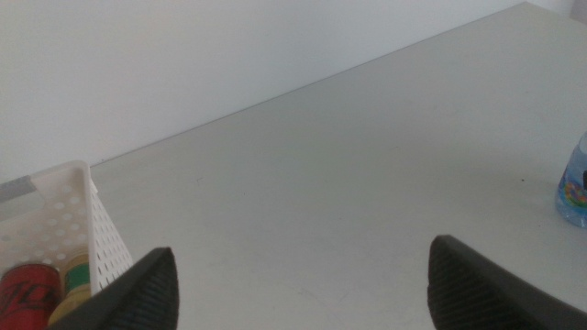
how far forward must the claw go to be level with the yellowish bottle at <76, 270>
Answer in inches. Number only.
10
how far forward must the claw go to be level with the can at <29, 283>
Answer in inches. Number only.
9
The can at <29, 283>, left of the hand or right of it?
left
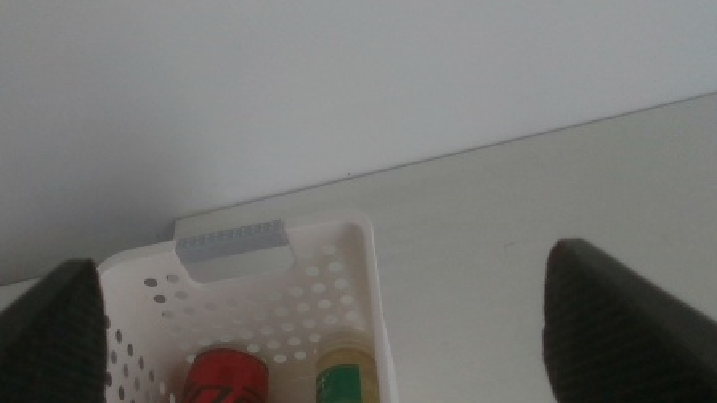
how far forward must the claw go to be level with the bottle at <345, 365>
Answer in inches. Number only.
11
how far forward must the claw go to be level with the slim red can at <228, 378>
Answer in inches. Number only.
11
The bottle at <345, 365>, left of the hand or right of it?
right
